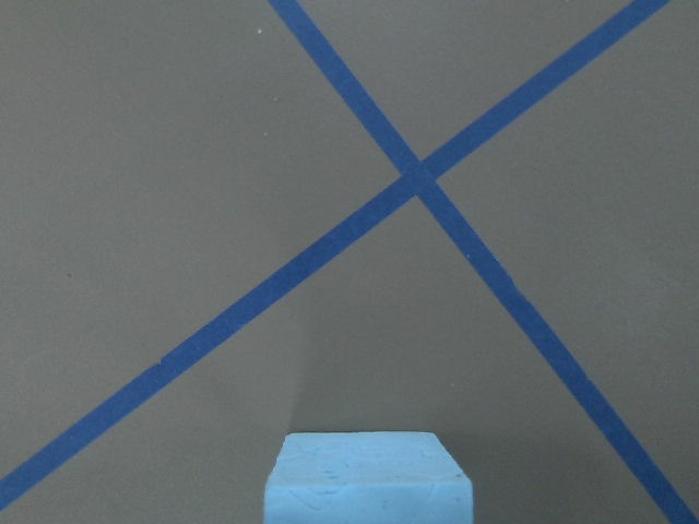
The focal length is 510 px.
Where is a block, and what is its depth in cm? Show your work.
Position in the image: (377, 477)
Edges: (269, 478), (468, 478)
Apparent size = 468 - 269 = 199 px
Physical size ≈ 6.1 cm
Depth = focal length * physical size / apparent size = 510 * 6.1 / 199 = 15.6 cm
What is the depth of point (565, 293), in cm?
21.6
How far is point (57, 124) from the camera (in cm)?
21.2
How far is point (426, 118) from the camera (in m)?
0.22
